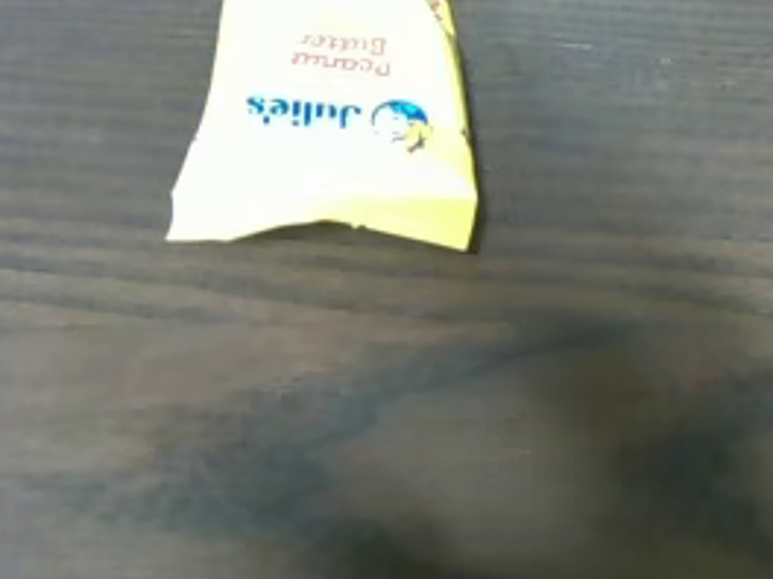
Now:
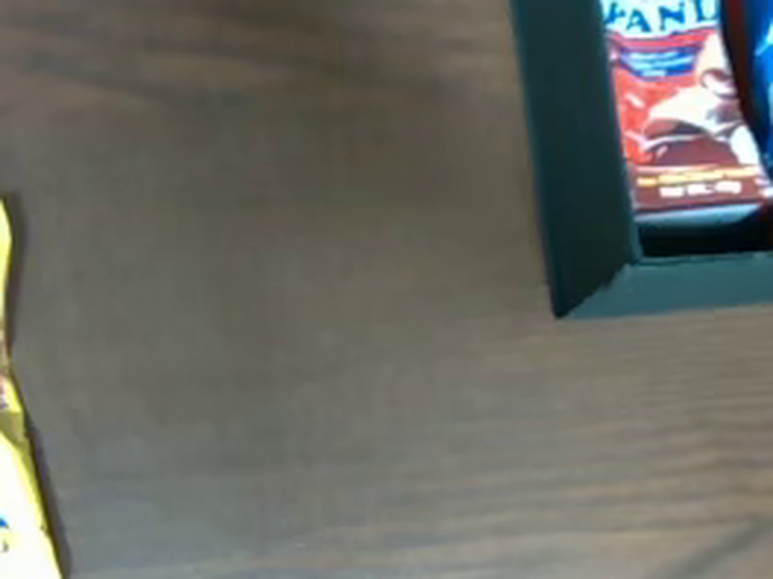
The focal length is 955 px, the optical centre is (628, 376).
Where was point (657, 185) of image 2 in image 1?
out of view
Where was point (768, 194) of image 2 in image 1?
out of view
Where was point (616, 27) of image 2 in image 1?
out of view
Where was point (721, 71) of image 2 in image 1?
out of view
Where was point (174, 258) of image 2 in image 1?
out of view
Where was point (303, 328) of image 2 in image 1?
out of view
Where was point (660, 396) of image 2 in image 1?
out of view
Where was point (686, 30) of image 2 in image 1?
out of view
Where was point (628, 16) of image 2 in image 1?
out of view
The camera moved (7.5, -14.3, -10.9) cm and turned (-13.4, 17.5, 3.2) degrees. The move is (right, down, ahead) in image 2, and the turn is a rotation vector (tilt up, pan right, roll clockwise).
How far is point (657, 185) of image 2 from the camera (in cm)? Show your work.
Same point in image 1: out of view, so can't triangulate
Depth ~ 33.1 cm
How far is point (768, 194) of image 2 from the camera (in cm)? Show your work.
Same point in image 1: out of view, so can't triangulate
Depth ~ 34.2 cm
